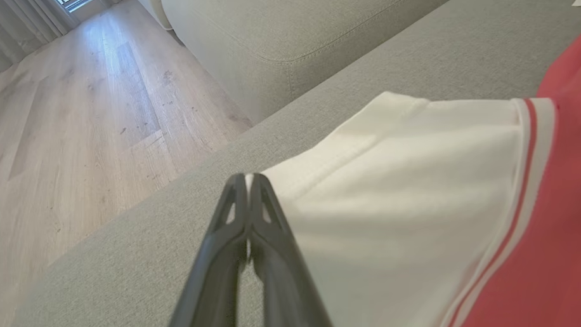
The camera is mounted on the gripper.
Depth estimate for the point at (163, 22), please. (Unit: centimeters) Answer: 142.8 centimeters
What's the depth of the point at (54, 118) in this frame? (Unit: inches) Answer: 56.7 inches
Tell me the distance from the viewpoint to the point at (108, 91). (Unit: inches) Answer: 57.5 inches
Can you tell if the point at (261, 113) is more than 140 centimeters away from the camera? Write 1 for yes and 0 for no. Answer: 0
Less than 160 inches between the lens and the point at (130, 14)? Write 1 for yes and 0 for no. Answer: 1
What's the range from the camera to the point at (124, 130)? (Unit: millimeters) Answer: 1152 millimeters
